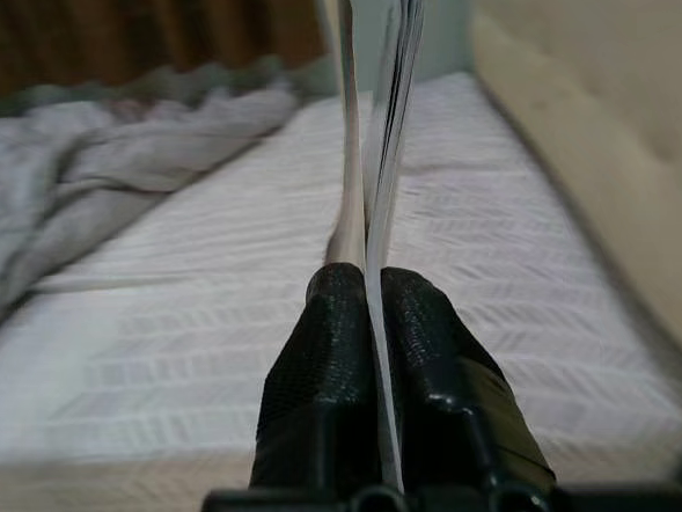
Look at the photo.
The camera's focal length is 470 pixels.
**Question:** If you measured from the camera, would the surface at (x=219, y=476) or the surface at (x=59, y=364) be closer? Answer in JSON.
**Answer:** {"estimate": "surface at (x=219, y=476)"}

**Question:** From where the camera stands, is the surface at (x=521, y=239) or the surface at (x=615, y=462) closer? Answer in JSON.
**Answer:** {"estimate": "surface at (x=615, y=462)"}

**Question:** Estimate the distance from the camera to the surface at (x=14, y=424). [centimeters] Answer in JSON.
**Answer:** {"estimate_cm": 48.3}

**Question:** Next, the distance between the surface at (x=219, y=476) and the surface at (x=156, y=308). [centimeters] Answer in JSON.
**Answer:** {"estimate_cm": 23.5}

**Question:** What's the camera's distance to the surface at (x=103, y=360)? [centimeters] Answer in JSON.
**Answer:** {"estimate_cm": 53.2}

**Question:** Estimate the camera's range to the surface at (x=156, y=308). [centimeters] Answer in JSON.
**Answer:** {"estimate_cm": 59.0}

